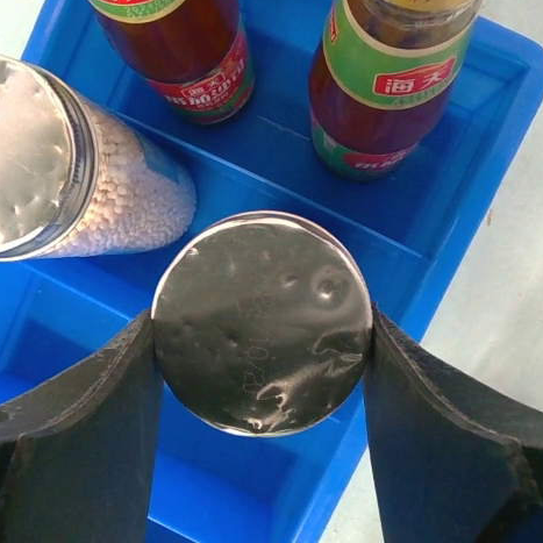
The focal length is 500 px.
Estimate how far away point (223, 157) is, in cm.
28.2
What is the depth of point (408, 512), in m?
0.096
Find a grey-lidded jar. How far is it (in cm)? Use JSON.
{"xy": [28, 177], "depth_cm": 13.6}
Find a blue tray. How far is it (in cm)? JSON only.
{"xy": [11, 319], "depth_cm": 27.9}
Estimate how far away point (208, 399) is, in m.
0.128
